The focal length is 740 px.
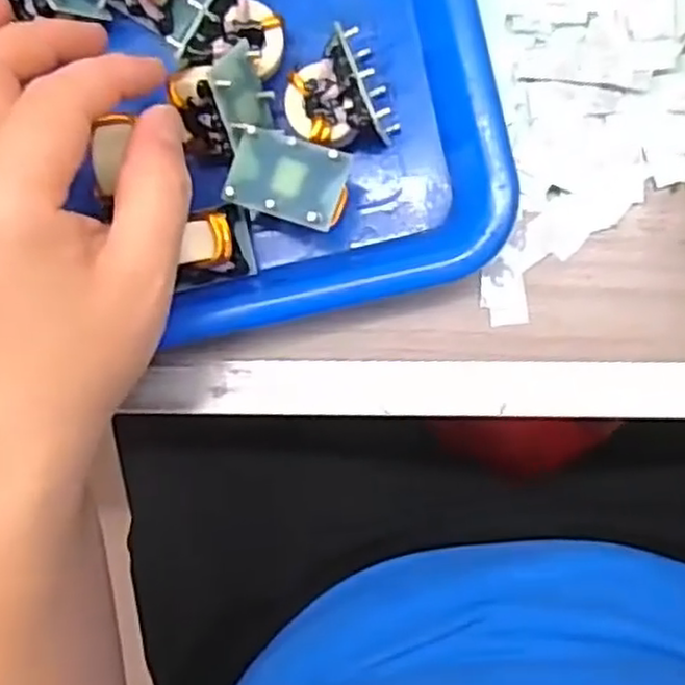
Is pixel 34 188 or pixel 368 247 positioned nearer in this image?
pixel 34 188

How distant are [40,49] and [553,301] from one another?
0.614 ft

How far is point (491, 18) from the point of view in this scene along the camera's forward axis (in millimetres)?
258

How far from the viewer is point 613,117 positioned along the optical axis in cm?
26.0

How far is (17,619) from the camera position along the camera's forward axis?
0.252m

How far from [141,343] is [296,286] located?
64 mm

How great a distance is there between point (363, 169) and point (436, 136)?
0.029m

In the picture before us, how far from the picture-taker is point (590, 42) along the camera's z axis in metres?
0.254

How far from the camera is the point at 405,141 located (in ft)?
0.873

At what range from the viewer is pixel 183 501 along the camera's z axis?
15.66 inches

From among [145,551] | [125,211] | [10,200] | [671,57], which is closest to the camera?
[10,200]

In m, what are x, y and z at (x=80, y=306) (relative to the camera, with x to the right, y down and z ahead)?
(-0.071, -0.010, 0.207)

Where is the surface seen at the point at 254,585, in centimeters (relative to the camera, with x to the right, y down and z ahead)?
(-4.6, 12.9, 40.6)

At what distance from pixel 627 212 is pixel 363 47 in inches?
4.42

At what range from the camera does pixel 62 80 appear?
20.8cm

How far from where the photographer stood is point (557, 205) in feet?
0.860

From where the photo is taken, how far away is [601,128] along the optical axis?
0.854 feet

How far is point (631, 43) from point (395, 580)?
0.242 metres

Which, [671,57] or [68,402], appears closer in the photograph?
[68,402]

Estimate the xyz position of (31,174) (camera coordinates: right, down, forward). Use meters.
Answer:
(-0.080, -0.044, 0.195)

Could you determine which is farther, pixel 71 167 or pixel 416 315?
pixel 416 315

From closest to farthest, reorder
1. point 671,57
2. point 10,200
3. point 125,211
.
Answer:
point 10,200 < point 125,211 < point 671,57

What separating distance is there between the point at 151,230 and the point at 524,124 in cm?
13.6
